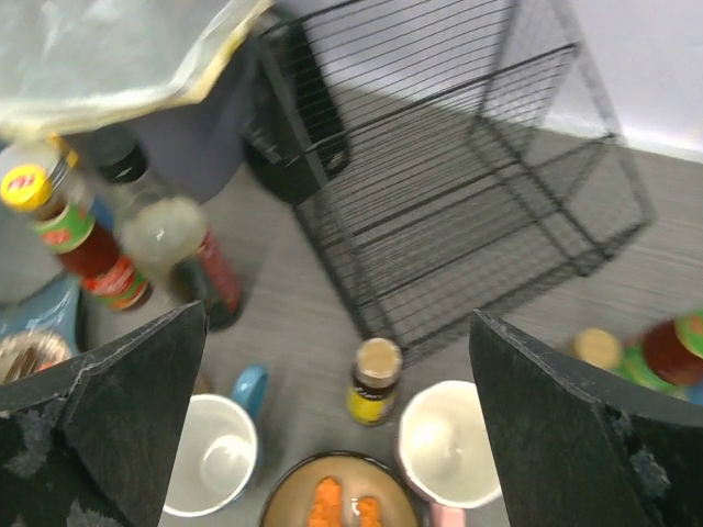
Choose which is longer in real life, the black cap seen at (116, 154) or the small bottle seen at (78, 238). The small bottle
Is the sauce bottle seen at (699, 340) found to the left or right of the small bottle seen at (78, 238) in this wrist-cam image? Right
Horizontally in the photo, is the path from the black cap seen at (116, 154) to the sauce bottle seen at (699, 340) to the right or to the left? Right
